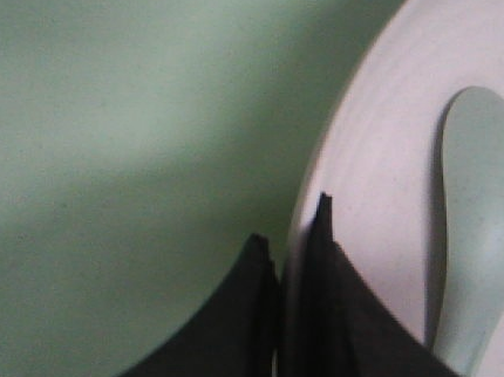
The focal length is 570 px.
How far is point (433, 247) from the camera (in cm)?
18.5
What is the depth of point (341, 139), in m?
0.150
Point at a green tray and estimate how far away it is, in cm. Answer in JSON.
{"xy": [140, 60], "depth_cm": 17.1}
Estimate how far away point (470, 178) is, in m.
0.188
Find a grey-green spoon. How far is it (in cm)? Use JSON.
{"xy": [489, 152], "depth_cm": 19.1}
